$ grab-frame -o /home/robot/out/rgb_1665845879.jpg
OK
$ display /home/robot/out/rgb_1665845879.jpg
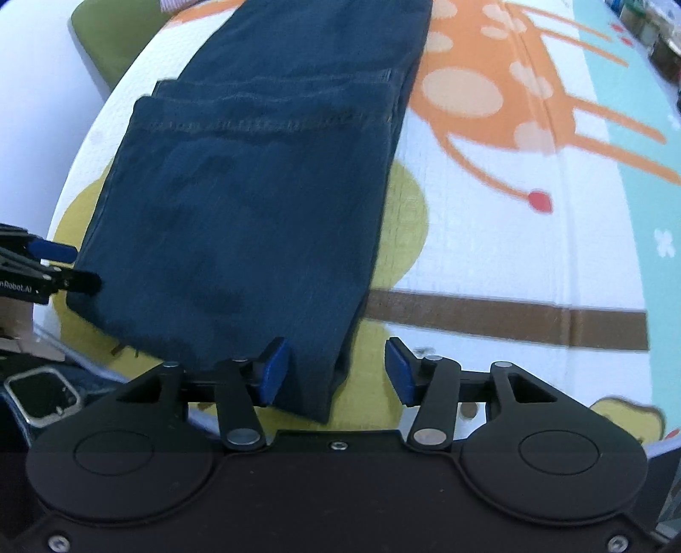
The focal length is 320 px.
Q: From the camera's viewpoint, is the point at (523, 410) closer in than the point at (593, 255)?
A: yes
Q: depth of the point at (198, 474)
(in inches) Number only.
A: 1.7
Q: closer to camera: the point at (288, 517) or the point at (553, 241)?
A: point at (288, 517)
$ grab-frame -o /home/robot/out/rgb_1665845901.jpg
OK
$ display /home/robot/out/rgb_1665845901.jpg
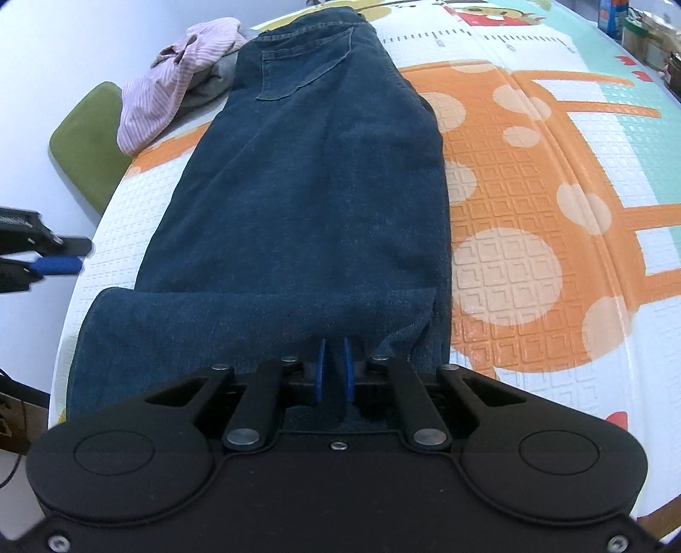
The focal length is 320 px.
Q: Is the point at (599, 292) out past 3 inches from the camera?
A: yes
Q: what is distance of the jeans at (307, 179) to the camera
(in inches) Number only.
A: 9.6
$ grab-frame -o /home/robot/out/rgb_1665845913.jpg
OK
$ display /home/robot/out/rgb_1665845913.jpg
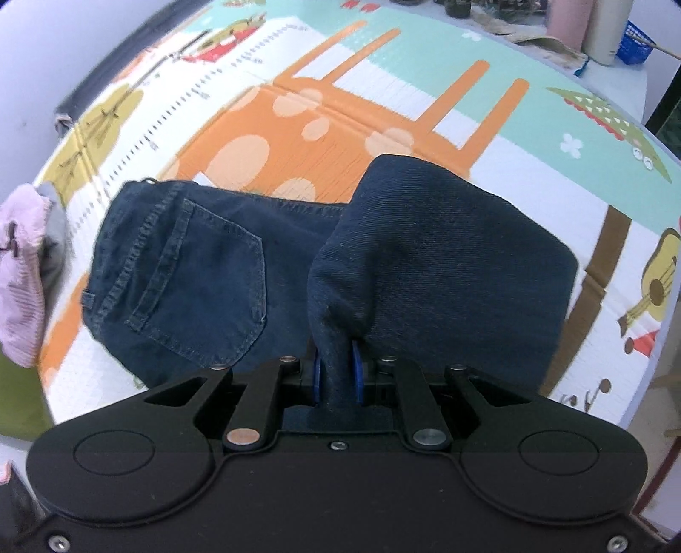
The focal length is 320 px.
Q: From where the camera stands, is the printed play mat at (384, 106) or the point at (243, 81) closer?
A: printed play mat at (384, 106)
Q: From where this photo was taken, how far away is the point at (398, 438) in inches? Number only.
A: 2.3
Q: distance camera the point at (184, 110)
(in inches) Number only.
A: 15.3
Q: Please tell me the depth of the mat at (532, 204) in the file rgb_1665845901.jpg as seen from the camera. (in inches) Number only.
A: 7.8
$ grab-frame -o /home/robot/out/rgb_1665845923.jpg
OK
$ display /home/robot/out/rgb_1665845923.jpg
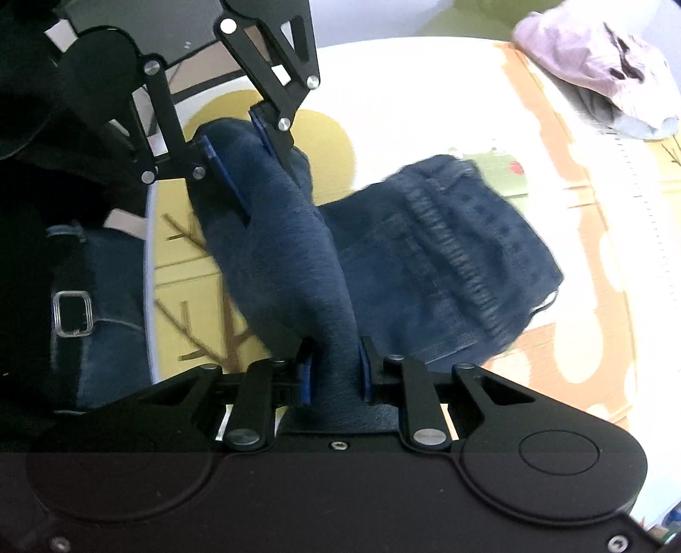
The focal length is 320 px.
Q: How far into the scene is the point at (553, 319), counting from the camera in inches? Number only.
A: 11.3
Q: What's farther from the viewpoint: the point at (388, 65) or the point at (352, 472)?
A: point at (388, 65)
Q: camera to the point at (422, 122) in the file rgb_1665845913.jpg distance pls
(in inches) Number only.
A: 11.5
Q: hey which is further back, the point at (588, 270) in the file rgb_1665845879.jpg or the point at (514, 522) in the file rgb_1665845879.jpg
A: point at (588, 270) in the file rgb_1665845879.jpg
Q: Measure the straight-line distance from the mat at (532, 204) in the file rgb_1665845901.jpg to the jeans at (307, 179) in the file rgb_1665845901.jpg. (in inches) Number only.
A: 6.8
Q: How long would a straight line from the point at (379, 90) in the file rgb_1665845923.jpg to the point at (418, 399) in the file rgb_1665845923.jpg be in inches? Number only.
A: 15.9
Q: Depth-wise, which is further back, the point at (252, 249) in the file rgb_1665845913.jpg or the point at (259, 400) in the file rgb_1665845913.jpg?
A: point at (252, 249) in the file rgb_1665845913.jpg
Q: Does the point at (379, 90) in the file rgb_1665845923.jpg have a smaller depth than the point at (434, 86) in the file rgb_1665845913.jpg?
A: no
